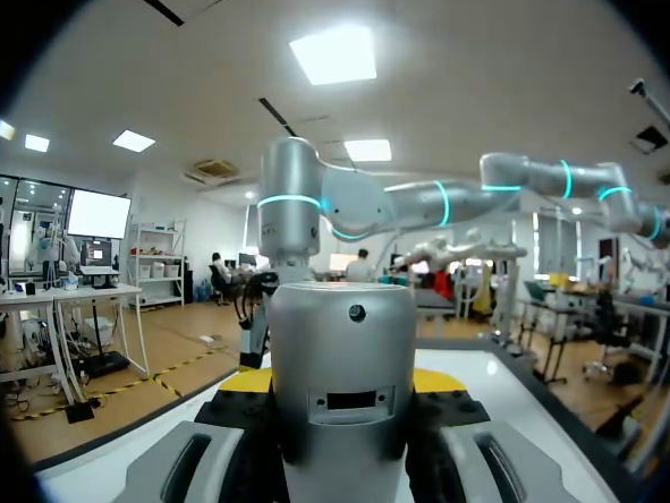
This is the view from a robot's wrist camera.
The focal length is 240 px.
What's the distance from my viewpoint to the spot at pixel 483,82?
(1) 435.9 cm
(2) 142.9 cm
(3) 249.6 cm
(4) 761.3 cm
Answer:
2
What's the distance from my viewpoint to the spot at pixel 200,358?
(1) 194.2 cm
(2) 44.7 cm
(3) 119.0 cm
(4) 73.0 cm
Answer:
1
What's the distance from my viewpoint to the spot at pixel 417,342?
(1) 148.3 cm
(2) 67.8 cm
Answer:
2
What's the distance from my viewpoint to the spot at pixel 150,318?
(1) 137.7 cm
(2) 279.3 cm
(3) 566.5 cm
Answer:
2
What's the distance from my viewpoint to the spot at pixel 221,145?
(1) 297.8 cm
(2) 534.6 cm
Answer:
1
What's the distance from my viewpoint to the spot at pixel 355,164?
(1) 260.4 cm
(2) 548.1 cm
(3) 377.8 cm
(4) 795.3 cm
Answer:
3
